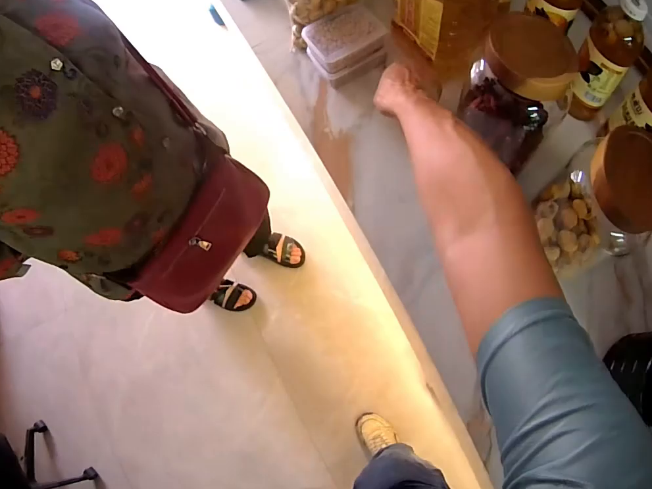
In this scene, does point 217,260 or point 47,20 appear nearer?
point 47,20

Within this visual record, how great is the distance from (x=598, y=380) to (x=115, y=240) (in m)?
0.52

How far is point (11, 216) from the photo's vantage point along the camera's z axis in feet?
1.05

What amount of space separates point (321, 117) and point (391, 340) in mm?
914

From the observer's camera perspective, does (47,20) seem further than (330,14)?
No

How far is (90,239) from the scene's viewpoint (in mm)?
442

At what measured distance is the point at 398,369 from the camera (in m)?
1.30

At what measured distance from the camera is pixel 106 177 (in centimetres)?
38.0

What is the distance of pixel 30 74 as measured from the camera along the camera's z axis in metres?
0.28

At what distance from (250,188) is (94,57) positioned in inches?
13.51

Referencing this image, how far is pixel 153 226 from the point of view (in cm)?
50.4

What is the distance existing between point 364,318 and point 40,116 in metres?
1.16

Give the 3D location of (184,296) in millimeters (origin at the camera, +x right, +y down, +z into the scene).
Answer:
(-227, 88, 628)

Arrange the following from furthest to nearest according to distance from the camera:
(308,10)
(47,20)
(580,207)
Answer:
(308,10) → (580,207) → (47,20)

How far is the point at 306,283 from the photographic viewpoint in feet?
4.42

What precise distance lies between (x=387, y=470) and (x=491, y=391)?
0.53 metres

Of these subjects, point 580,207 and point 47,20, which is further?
point 580,207

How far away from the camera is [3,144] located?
0.27 meters

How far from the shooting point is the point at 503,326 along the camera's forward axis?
22.4 centimetres

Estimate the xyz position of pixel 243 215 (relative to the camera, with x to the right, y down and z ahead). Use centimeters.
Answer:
(-13.0, -4.4, 62.9)

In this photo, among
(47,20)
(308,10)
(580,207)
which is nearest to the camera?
(47,20)

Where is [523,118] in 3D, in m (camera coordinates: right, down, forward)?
(0.240, -0.138, 0.425)

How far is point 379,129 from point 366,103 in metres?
0.06
